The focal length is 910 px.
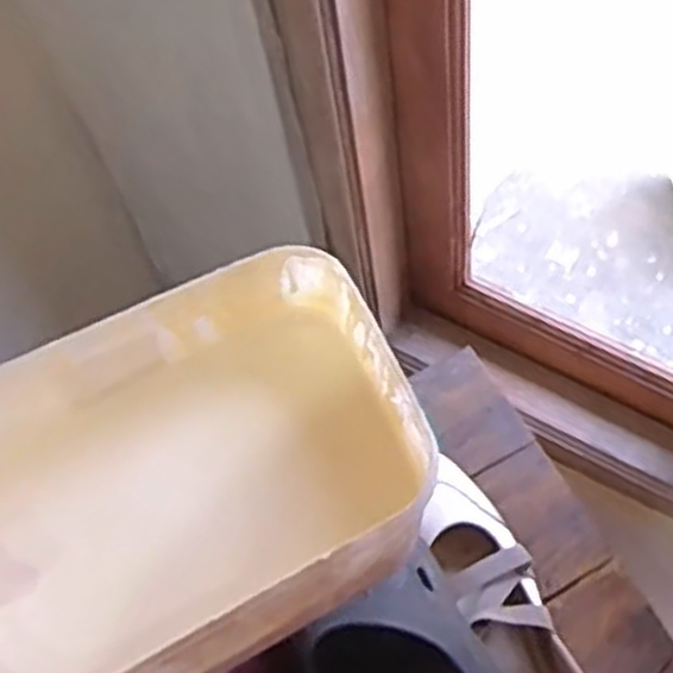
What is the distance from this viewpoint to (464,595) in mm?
649

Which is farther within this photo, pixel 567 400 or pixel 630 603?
pixel 567 400

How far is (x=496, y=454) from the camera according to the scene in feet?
2.509

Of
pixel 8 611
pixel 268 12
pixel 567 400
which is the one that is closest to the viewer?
pixel 8 611

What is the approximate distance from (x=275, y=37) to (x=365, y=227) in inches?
8.25

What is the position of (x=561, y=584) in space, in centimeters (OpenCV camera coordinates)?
(17.8, 19.3, 70.7)

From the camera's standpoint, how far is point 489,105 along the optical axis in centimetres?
157.8

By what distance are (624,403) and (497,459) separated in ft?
0.711

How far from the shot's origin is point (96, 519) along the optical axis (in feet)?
1.316

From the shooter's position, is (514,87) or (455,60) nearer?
(455,60)

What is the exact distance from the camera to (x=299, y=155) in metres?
0.773

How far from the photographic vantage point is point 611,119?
1.541 m

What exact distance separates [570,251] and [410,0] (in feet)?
2.714

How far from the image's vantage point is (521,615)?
638 mm

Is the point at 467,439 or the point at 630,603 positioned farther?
the point at 467,439

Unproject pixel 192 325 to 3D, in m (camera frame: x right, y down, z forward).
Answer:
(-0.064, -0.006, 0.434)

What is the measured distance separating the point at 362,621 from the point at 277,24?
0.409 m

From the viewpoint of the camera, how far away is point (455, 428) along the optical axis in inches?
30.80

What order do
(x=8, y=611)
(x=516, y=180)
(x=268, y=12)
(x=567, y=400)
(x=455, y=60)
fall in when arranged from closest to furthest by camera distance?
1. (x=8, y=611)
2. (x=268, y=12)
3. (x=455, y=60)
4. (x=567, y=400)
5. (x=516, y=180)

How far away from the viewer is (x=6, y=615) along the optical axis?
0.390 metres

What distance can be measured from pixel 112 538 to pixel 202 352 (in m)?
0.091

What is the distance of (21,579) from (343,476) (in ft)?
0.432

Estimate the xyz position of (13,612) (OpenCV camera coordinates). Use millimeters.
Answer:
(-123, 107, 391)
